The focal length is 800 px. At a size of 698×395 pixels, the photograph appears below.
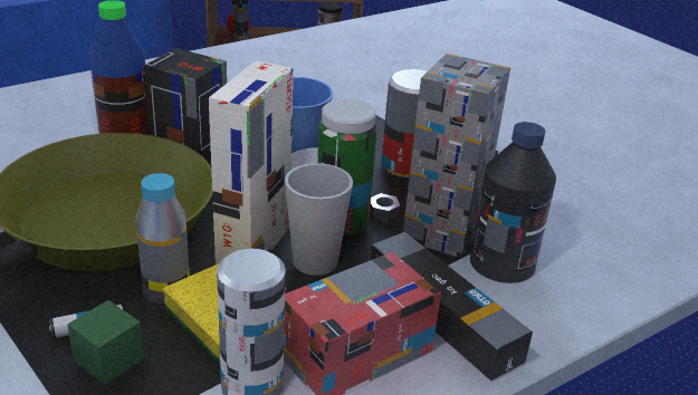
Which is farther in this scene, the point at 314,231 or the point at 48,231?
the point at 48,231

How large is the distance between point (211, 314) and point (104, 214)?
0.237 meters

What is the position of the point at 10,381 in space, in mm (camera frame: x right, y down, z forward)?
(-291, 158, 679)

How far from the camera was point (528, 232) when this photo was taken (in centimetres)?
80.2

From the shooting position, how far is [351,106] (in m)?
0.837

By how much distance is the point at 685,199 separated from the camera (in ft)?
3.277

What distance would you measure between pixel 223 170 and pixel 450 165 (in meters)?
0.229

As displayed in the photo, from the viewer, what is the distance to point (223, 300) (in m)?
0.612

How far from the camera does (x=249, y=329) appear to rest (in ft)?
2.023

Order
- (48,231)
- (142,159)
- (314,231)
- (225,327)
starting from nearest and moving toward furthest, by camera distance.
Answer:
(225,327)
(314,231)
(48,231)
(142,159)

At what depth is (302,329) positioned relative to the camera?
26.36 inches

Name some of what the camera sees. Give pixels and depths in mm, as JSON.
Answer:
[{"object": "box", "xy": [452, 150], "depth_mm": 806}, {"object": "pan", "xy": [66, 213], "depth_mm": 886}, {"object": "can", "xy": [251, 327], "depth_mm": 616}, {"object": "cup", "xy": [317, 215], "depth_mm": 777}]

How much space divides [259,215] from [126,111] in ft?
0.885

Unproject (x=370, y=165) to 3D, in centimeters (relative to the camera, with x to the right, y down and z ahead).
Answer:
(2.2, -3.4, 84.8)

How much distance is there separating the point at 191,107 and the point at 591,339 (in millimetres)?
512

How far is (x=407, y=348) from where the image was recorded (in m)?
0.715

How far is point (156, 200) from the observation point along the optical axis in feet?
2.362

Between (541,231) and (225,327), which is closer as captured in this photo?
(225,327)
